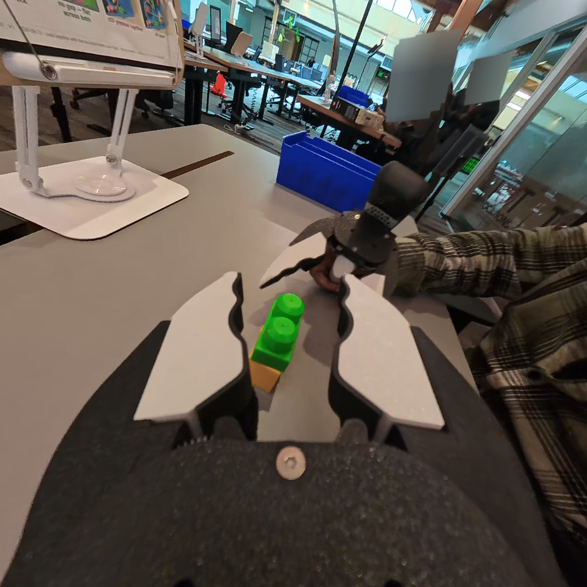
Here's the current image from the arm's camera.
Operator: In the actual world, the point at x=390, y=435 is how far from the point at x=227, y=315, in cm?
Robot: 6.5 cm
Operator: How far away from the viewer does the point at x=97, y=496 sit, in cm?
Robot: 4.7 cm
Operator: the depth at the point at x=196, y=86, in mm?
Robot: 2748 mm
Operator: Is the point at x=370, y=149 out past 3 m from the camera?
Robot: nope
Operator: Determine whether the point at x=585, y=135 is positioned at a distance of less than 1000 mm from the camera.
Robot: nope
